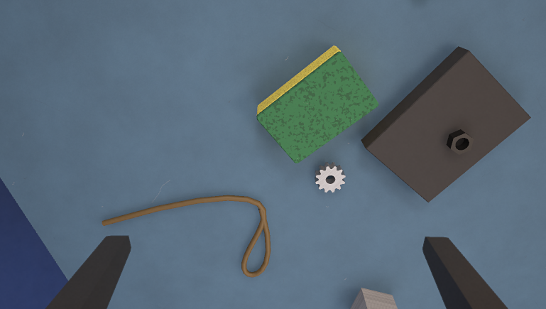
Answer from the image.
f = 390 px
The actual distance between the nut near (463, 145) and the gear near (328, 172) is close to 0.131m.
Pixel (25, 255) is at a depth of 0.636m.
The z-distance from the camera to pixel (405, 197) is 0.428m.
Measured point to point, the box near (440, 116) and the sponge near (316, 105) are 0.120m apart.
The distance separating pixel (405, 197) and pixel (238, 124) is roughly 0.201m.
